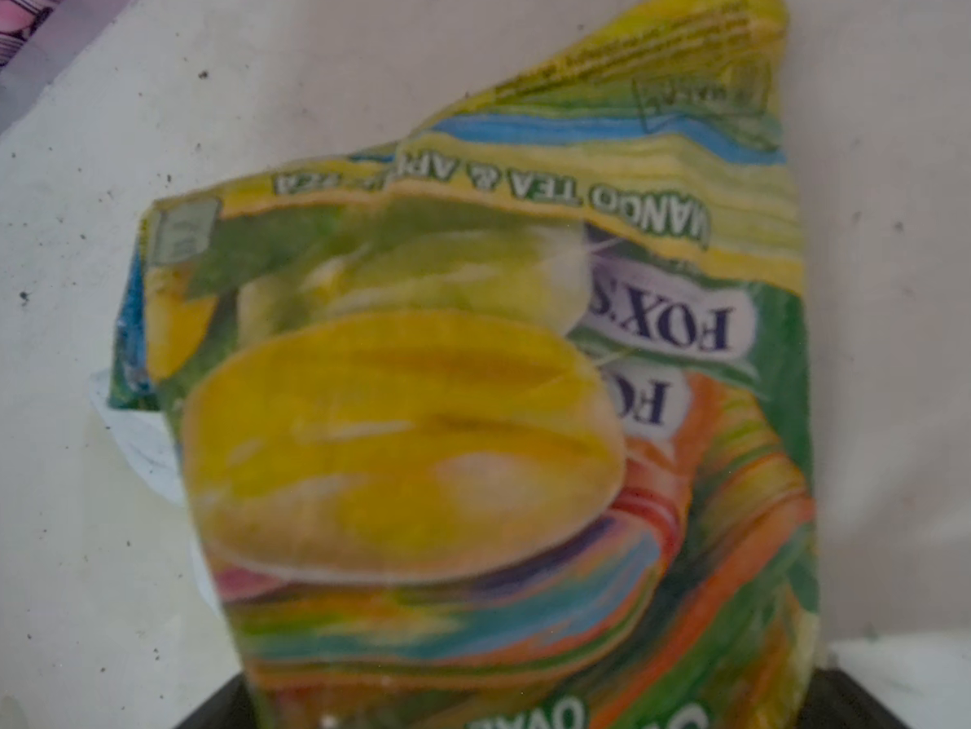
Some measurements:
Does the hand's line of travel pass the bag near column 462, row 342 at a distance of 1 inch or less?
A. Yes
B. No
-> B
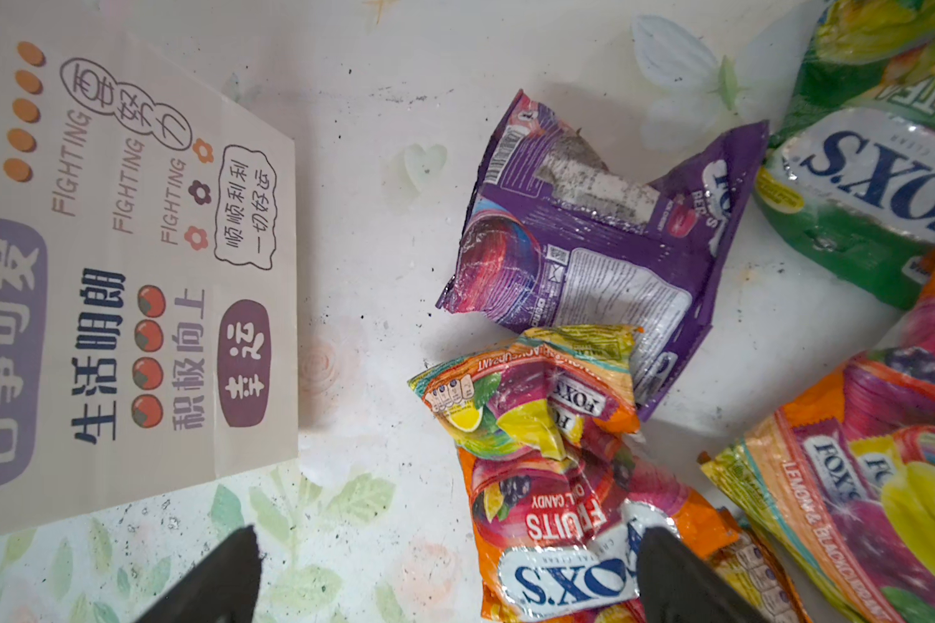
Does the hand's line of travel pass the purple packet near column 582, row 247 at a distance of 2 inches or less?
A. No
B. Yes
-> A
